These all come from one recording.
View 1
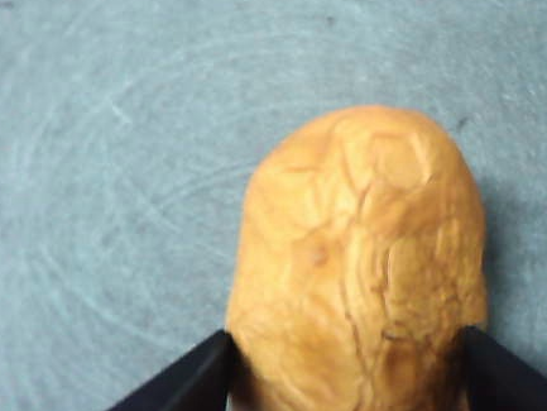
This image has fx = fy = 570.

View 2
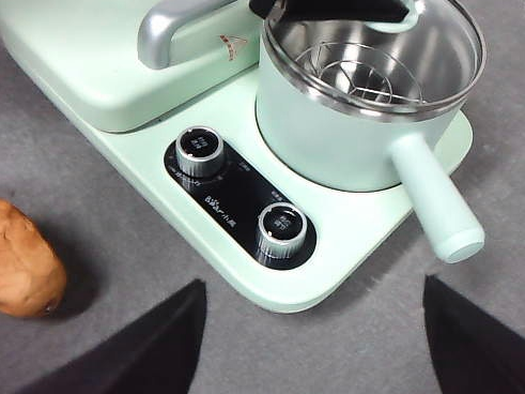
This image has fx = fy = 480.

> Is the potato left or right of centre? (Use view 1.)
right
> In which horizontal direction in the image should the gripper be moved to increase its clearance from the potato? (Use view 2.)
right
